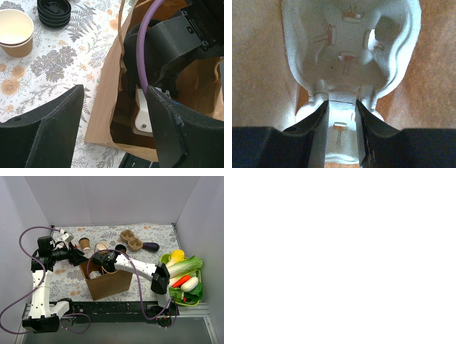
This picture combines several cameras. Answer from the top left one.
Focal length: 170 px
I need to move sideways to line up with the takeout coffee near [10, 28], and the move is 23 centimetres to the left.
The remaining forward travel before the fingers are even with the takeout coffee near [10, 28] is 21 centimetres.
